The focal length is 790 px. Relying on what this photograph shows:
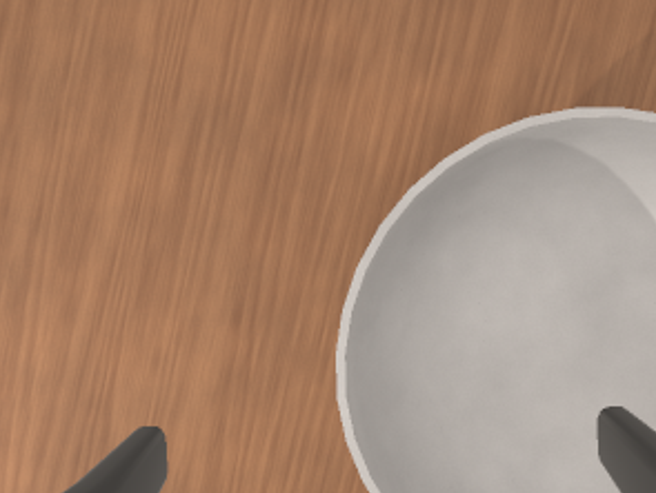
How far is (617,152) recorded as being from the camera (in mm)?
282

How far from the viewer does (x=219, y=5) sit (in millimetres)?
311

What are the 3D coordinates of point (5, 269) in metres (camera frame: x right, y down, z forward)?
(-0.129, 0.009, 0.330)

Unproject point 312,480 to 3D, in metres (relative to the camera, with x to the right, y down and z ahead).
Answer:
(-0.006, 0.098, 0.341)

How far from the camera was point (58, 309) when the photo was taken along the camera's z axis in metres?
0.332

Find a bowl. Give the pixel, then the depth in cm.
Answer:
(583, 323), 32.4 cm

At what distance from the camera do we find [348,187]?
0.321 meters

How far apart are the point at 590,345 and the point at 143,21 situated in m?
0.223

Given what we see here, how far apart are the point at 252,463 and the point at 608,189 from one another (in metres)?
0.184

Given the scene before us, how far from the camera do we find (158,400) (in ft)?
1.106

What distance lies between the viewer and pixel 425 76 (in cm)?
31.3

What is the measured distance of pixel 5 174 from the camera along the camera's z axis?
1.061ft

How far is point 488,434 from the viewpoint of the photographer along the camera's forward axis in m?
0.324
